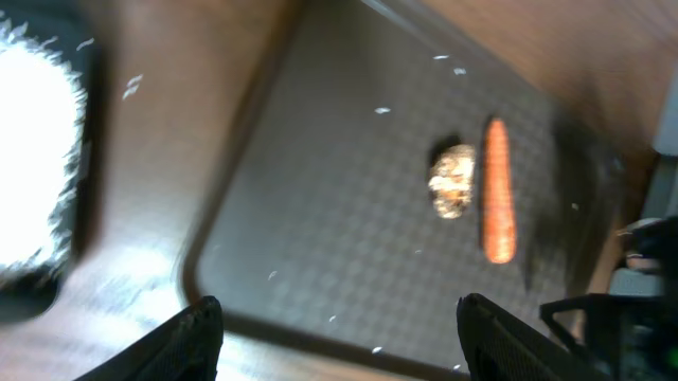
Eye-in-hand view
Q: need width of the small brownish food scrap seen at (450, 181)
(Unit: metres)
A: ~0.041 m.
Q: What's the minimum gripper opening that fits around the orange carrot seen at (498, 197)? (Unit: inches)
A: ~1.0 in.
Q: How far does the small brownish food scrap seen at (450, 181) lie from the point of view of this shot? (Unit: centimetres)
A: ~31.3 cm.
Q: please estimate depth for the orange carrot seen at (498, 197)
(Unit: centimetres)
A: ~32.0 cm.
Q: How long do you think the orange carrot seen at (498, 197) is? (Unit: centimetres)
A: ~13.6 cm.
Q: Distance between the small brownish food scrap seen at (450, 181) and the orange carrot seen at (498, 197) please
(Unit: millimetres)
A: ~50 mm.
